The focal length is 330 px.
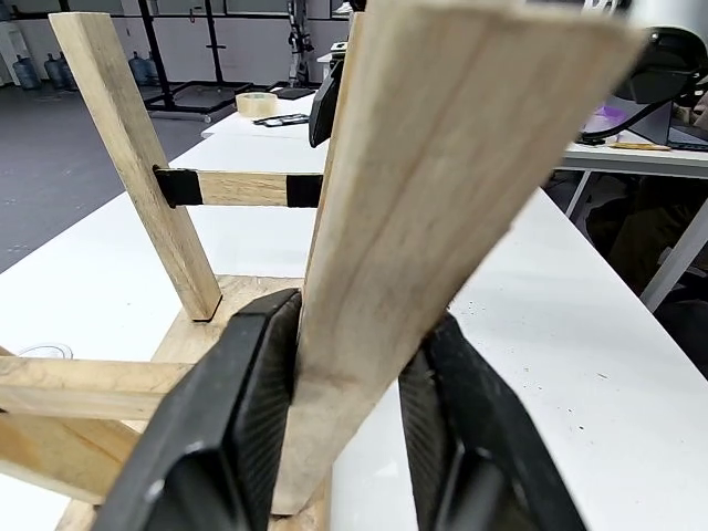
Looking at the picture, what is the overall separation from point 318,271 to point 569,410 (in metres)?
0.28

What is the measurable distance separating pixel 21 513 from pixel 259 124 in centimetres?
94.0

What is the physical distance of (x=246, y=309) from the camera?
7.8 cm

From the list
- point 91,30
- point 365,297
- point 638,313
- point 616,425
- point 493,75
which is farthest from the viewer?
point 638,313

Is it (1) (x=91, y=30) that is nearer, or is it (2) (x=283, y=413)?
(2) (x=283, y=413)

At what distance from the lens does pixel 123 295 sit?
1.154 feet

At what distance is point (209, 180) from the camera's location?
238 mm

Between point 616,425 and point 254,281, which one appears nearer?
point 616,425

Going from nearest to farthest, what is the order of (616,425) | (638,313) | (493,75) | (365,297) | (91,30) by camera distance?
(493,75) < (365,297) < (91,30) < (616,425) < (638,313)

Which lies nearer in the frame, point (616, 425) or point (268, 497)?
point (268, 497)

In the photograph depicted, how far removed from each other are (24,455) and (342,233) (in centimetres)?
16.1

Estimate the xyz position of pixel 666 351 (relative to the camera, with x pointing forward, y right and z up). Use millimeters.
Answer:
(311, 291, -64)

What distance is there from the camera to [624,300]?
36.9 cm

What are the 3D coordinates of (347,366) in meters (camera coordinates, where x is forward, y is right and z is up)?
(0.074, -0.001, -0.019)

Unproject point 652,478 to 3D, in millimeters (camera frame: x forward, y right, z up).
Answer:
(222, 200, -132)

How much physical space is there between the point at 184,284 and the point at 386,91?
287 millimetres

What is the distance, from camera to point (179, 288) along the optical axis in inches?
11.34

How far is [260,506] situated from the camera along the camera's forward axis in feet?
0.21

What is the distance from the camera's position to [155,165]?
233mm

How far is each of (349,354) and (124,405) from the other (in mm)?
86

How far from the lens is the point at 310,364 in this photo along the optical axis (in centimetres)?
7.5

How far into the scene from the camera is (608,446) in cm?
23.9

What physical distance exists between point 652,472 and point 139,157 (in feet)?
1.31
